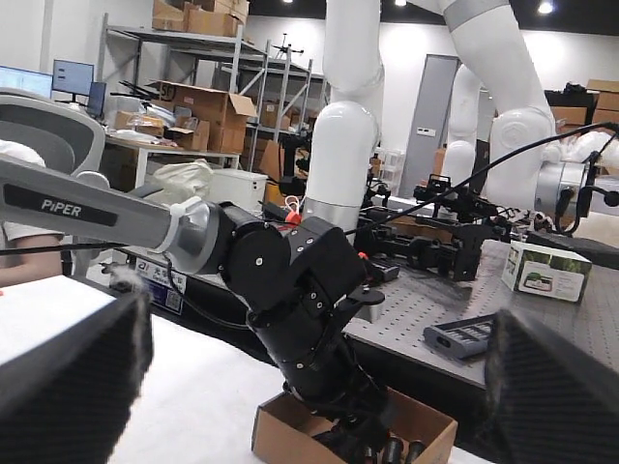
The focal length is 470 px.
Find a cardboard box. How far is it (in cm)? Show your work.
Position in the image: (543, 271)
Edges: (542, 295), (551, 249)
Apparent size = √((551 - 542)² + (295 - 249)²) = 47 px
Physical size ≈ 10.3 cm
Distance = focal length · physical size / apparent size = 470 · 10.3 / 47 = 103.0 cm
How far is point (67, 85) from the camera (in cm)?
382.7
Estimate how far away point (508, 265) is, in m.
1.09
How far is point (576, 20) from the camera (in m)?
4.83
